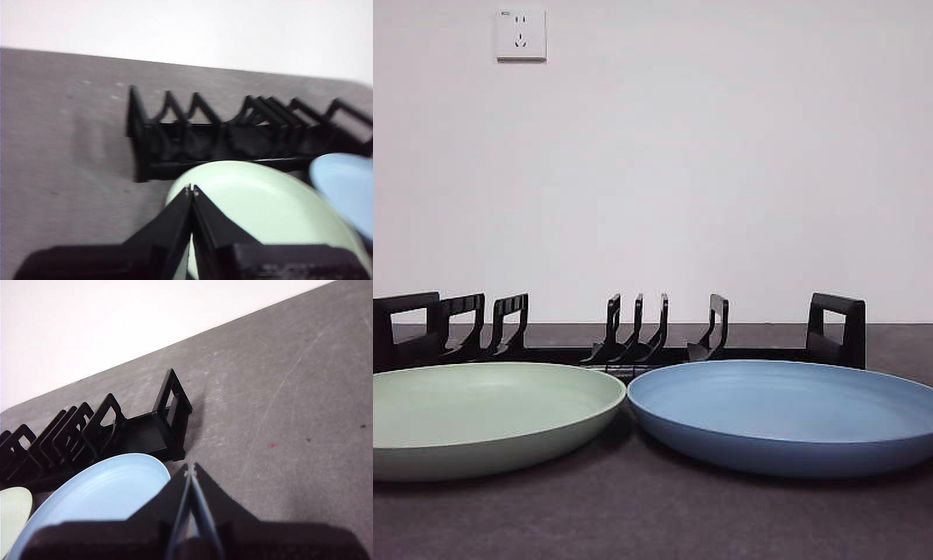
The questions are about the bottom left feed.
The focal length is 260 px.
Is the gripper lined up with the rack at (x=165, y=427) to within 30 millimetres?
No

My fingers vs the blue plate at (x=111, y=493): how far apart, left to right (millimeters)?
Left 97 millimetres

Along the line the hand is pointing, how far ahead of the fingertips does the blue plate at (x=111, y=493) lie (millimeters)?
151 millimetres

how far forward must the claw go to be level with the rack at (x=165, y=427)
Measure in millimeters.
176 millimetres

